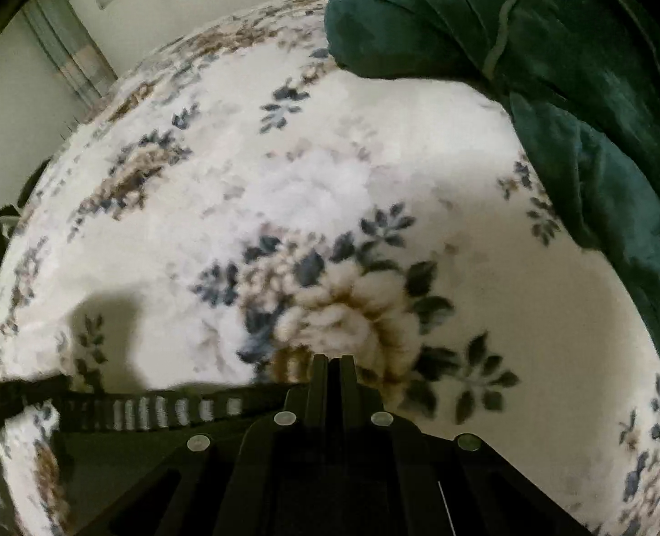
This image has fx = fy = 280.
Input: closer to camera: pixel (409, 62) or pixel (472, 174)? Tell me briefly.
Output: Pixel (472, 174) is closer to the camera.
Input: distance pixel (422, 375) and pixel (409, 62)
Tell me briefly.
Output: roughly 32.9 cm
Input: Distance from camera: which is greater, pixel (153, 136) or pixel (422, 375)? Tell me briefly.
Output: Looks like pixel (153, 136).
